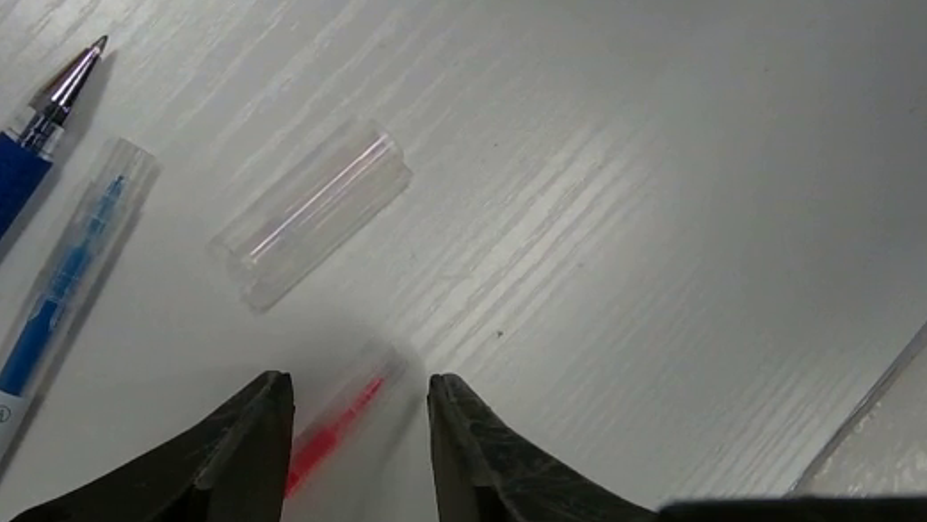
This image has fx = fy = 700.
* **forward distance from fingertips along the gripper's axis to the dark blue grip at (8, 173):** 1.8 cm
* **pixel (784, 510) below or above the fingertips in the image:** Below
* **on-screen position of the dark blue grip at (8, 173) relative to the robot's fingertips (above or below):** Above
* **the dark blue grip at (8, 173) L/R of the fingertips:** Left
